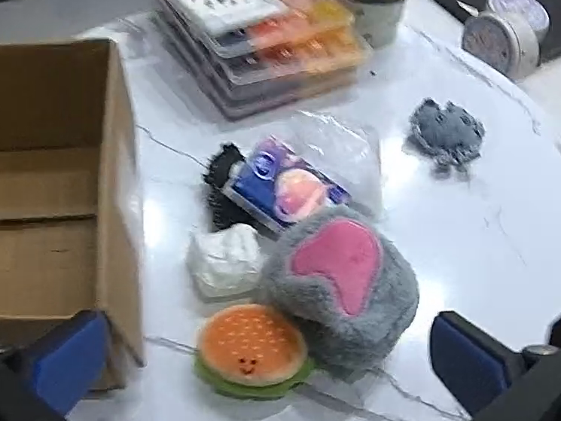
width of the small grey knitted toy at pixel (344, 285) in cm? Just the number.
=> 8.8
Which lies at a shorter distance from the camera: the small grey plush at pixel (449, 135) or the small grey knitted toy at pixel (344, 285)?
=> small grey knitted toy
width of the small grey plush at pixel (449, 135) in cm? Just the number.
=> 6.4
